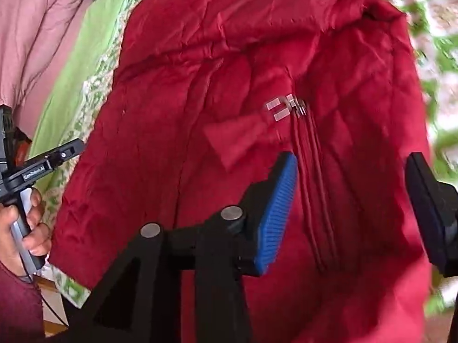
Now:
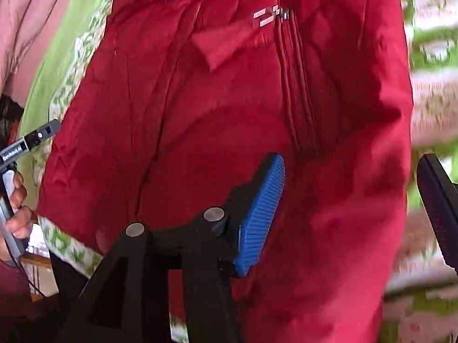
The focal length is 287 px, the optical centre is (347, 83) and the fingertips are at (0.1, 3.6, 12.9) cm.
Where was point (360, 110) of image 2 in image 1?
[383, 243]
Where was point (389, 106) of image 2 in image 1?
[413, 244]
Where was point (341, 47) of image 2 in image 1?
[362, 162]
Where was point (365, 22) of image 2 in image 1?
[388, 137]
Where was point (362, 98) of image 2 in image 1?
[385, 228]
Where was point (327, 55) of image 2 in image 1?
[347, 169]
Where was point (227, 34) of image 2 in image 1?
[240, 129]
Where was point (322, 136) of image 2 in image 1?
[344, 259]
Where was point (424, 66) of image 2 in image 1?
[447, 176]
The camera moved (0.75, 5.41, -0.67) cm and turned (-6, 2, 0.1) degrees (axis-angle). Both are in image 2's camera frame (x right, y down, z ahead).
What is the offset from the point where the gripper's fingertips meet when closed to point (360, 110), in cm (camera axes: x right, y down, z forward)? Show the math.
Same point in image 1: (383, 243)
Lens distortion: too large to triangulate
Depth by eye ≈ 15.2 cm
Right of the camera = (x - centre x) * depth / focal length = (360 - 347) * 15.2 / 287 = 0.7 cm
Down from the camera = (y - centre y) * depth / focal length = (110 - 83) * 15.2 / 287 = 1.4 cm
From the fingertips = (right, down, depth) - fingertips = (0.7, 1.4, 15.2) - (0.1, 3.6, 12.9) = (0.6, -2.2, 2.3) cm
Between the fingers? no
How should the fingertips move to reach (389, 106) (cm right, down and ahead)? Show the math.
Same point in image 1: (413, 244)
Lens distortion: too large to triangulate
Depth by eye ≈ 13.9 cm
Right of the camera = (x - centre x) * depth / focal length = (389 - 347) * 13.9 / 287 = 2.0 cm
Down from the camera = (y - centre y) * depth / focal length = (106 - 83) * 13.9 / 287 = 1.1 cm
From the fingertips = (right, down, depth) - fingertips = (2.0, 1.1, 13.9) - (0.1, 3.6, 12.9) = (1.9, -2.5, 1.0) cm
Between the fingers? no
